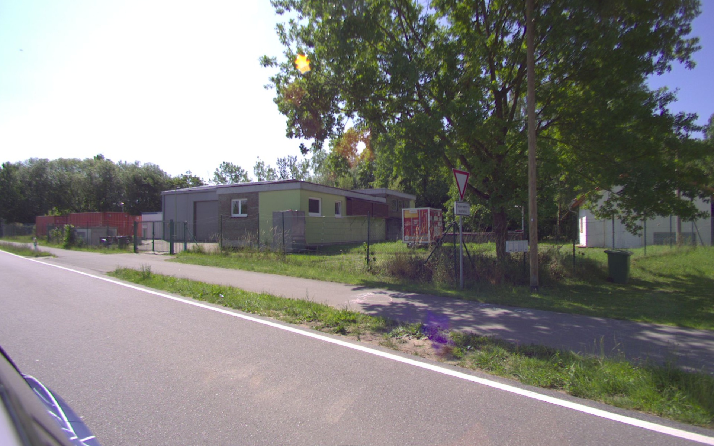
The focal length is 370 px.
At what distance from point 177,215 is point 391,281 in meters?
29.1

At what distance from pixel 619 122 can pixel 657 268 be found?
769 cm

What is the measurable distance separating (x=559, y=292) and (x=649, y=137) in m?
5.73

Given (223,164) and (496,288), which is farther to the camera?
(223,164)

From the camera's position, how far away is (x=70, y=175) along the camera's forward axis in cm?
7374

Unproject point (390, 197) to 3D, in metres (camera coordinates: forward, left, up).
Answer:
(32.76, -3.42, 2.09)

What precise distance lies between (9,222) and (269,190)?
72.0 meters

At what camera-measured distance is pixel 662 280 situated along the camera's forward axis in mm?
12317

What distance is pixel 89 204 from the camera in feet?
253

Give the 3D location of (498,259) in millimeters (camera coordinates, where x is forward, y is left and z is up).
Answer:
(10500, -4154, -1049)

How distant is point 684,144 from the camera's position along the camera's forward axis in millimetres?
10266

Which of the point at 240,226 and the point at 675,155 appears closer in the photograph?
the point at 675,155

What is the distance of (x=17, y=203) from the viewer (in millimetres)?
67562

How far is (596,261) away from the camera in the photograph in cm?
1329

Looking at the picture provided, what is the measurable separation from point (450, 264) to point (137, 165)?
82306 mm

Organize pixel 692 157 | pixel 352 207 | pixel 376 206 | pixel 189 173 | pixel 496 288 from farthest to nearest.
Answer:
pixel 189 173, pixel 376 206, pixel 352 207, pixel 692 157, pixel 496 288

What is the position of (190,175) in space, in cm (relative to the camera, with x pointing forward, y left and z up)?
(7947, 3441, 963)

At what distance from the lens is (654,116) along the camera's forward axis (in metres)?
11.9

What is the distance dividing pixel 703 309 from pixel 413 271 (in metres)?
6.02

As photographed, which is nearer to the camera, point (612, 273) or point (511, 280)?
point (511, 280)

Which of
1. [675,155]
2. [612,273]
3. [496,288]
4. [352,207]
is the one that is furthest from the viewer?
[352,207]

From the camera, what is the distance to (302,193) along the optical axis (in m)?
21.2

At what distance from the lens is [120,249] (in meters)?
24.3
